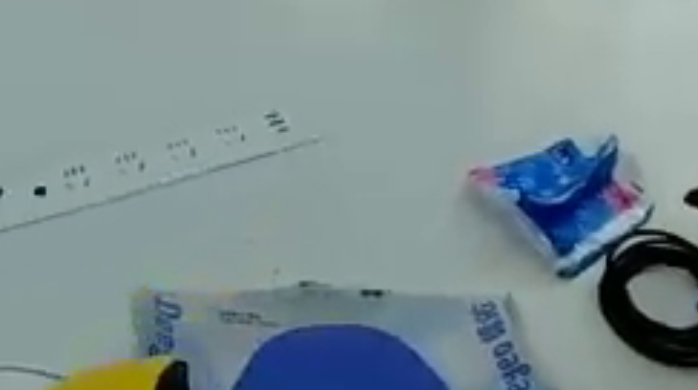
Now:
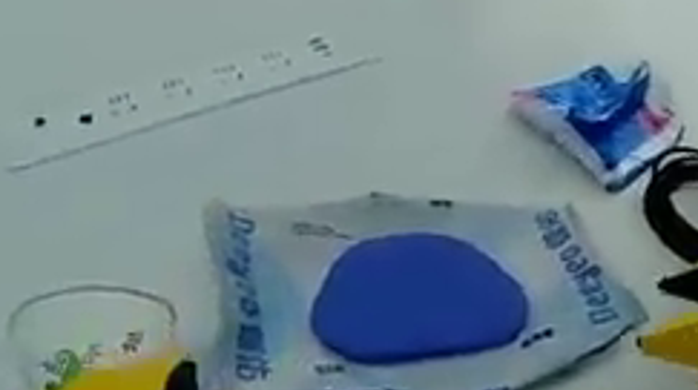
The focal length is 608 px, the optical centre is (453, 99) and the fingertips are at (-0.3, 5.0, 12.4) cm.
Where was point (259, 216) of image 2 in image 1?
[187, 301]
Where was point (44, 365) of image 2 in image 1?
out of view
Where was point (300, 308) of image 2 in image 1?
out of view
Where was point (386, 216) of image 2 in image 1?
[314, 306]
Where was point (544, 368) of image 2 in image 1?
out of view
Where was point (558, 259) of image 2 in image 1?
[491, 354]
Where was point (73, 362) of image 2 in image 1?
out of view
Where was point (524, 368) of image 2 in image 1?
out of view
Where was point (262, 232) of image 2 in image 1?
[188, 318]
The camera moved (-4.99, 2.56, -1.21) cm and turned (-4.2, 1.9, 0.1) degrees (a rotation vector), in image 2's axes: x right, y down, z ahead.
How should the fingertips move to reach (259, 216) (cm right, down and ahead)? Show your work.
Same point in image 1: (187, 301)
Lens distortion: too large to triangulate
Depth: about 30.1 cm
Right of the camera: about -10.1 cm
Down from the camera: about 6.1 cm
Offset = (right, down, depth) - fingertips = (-10.1, 6.1, 30.1) - (-0.3, 5.0, 12.4) = (-9.8, 1.1, 17.7) cm
Would the fingertips close on that exact spot? no
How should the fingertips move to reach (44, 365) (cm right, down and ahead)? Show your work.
Same point in image 1: out of view, so can't triangulate
Depth: about 16.6 cm
Right of the camera: about -14.7 cm
Down from the camera: about 9.6 cm
Offset = (right, down, depth) - fingertips = (-14.7, 9.6, 16.6) - (-0.3, 5.0, 12.4) = (-14.4, 4.6, 4.2) cm
Would the fingertips close on that exact spot? no
